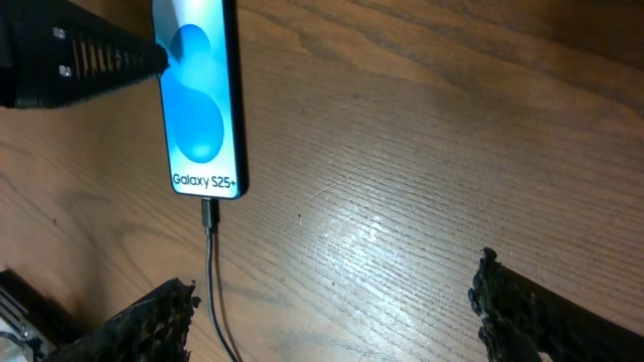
Seen from the camera, of pixel x=260, y=96 and pixel x=519, y=317 the further one is pixel x=260, y=96.
The camera depth at pixel x=22, y=321 is 41 centimetres.
The z-distance from the camera to pixel x=564, y=307 is 7 centimetres.
From the look of it, pixel x=386, y=159 is 20 centimetres from the camera.
